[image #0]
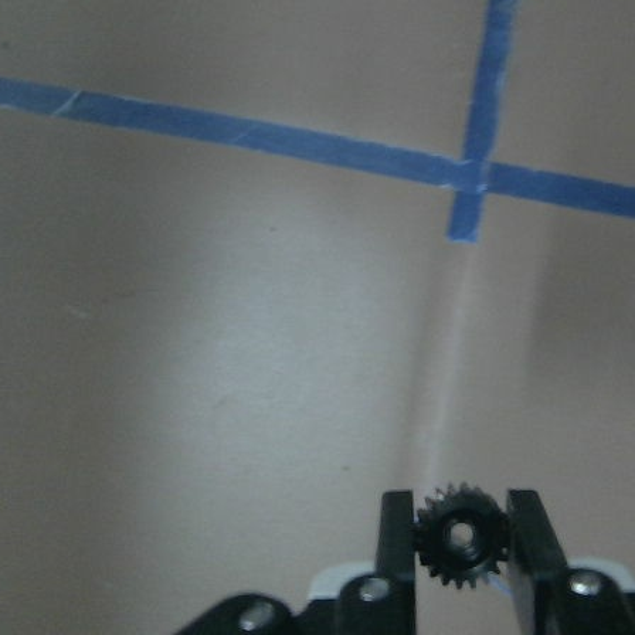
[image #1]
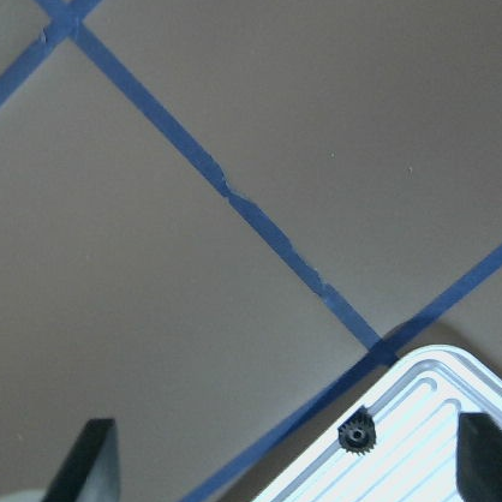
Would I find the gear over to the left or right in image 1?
right

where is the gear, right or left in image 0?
right

